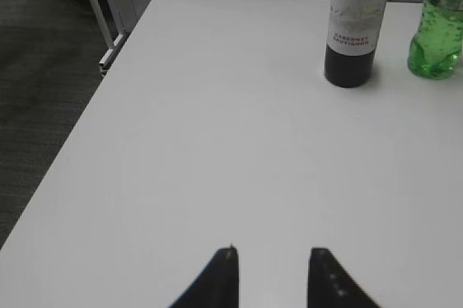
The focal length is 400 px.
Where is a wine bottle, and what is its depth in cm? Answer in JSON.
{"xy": [357, 5], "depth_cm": 42.3}
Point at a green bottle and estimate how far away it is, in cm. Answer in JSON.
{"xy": [451, 6], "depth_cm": 45.5}
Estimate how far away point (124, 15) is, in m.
1.706
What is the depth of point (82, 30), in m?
2.018
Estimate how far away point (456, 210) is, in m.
0.397
